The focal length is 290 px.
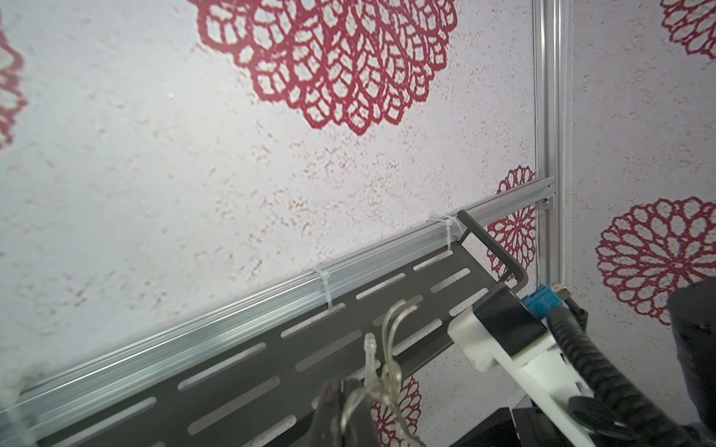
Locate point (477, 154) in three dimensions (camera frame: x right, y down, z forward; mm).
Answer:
(184, -100, 454)

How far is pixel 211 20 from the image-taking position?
24.1 cm

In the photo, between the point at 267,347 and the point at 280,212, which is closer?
the point at 267,347

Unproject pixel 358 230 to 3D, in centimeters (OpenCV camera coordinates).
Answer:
(-0.1, 0.9, 33.7)

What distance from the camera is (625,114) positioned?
1.559 feet

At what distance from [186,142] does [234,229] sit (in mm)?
78

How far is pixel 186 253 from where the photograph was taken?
0.244 m

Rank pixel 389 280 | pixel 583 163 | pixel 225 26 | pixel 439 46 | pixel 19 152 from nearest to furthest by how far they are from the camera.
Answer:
1. pixel 19 152
2. pixel 225 26
3. pixel 389 280
4. pixel 439 46
5. pixel 583 163

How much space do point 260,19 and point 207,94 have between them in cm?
8.4

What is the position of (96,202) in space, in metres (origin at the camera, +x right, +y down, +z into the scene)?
(-0.198, -0.015, 0.210)

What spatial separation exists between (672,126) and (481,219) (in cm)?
30.0

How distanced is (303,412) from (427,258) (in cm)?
22.5

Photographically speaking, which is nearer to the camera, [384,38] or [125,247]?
[125,247]

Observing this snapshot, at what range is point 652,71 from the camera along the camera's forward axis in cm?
44.2

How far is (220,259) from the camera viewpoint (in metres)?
0.258

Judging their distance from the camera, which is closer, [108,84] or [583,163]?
[108,84]

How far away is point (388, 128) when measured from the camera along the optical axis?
354 millimetres

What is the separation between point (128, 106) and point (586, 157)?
2.178 feet

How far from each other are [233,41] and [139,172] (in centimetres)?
13.2

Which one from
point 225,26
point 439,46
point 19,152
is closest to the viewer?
point 19,152

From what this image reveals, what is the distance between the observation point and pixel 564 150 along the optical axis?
54.4cm

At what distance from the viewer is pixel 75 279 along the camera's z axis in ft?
0.680

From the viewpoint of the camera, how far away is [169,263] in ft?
0.779
